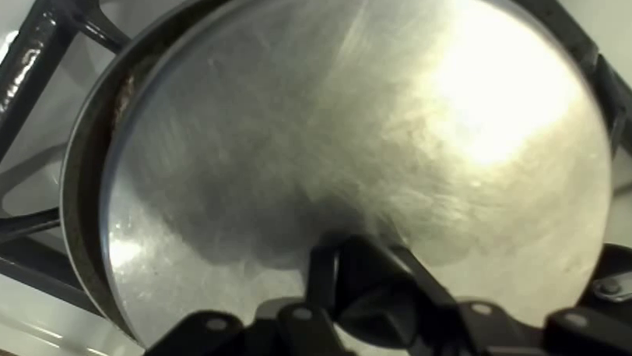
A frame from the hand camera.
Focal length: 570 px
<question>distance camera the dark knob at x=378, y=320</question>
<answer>0.153 m</answer>
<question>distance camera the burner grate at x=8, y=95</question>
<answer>0.237 m</answer>
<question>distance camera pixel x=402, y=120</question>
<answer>0.159 m</answer>
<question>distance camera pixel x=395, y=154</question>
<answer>0.161 m</answer>
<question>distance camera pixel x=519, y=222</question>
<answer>0.174 m</answer>
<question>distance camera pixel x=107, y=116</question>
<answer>0.172 m</answer>
